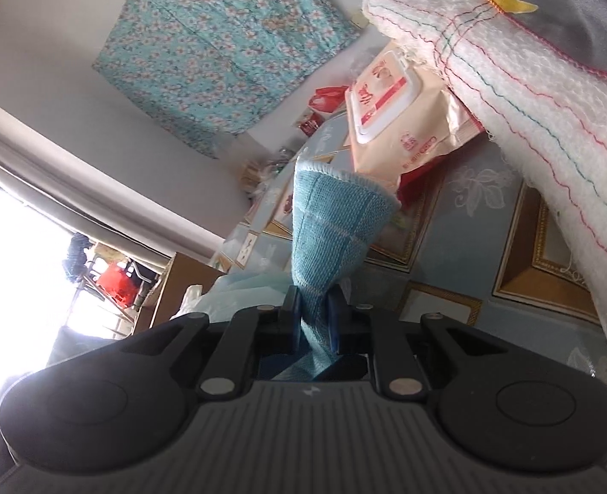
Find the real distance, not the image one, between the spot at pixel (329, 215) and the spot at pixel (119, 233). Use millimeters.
approximately 1872 millimeters
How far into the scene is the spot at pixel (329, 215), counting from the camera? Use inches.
approximately 4.8 inches
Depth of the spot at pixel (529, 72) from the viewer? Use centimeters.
approximately 11.4 centimeters
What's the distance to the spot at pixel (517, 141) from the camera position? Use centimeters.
approximately 12.1 centimeters
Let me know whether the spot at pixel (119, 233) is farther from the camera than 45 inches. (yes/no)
yes
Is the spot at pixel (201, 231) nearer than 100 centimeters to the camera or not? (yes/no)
no
